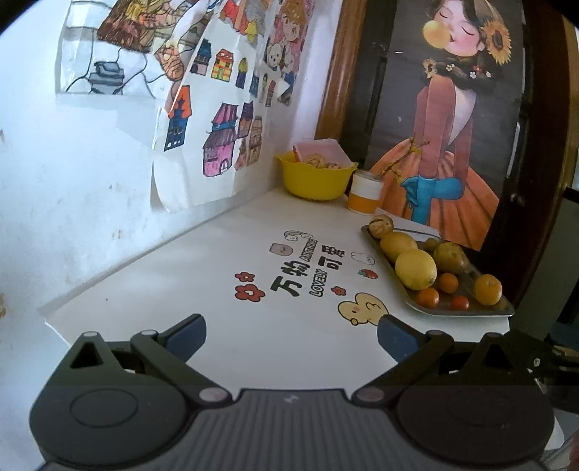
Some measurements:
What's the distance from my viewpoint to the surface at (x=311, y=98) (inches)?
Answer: about 28.0 in
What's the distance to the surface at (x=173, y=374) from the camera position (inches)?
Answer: about 2.6 in
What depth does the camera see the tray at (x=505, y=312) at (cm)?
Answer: about 28.7 cm
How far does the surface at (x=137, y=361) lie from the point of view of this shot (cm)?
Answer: about 7.5 cm
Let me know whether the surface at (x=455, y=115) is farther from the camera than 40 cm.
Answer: yes
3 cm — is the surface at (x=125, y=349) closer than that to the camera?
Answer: no
